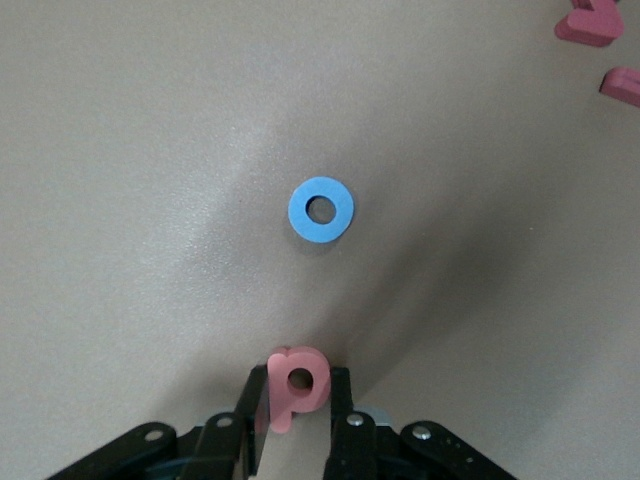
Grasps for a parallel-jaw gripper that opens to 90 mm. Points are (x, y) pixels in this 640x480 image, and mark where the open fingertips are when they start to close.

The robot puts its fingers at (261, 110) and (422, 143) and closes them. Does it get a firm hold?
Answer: No

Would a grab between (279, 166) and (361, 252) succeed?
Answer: Yes

